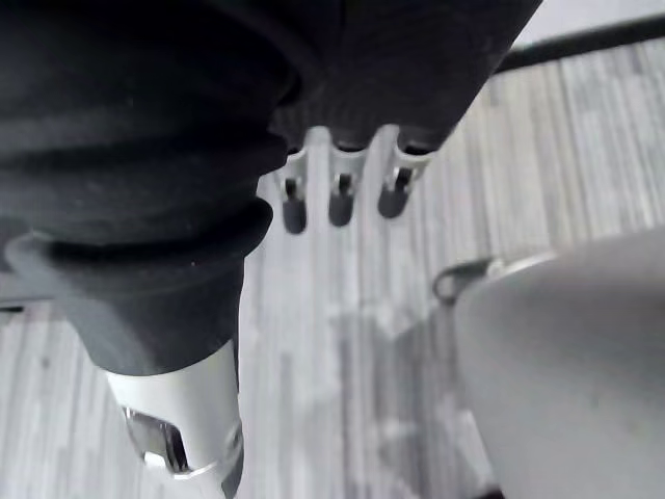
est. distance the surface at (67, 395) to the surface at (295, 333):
24.7 in
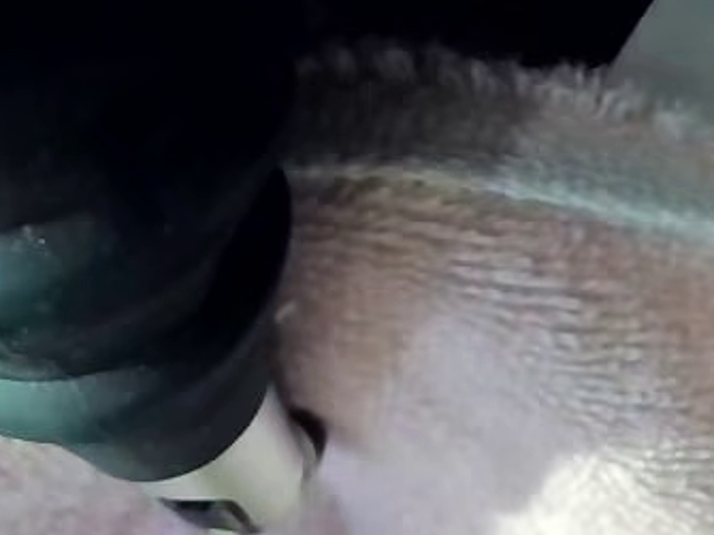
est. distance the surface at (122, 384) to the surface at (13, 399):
0.4 in
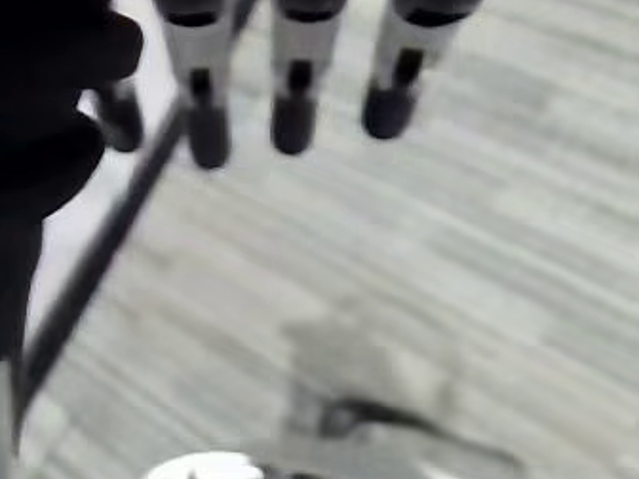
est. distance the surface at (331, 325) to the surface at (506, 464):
8.3 in
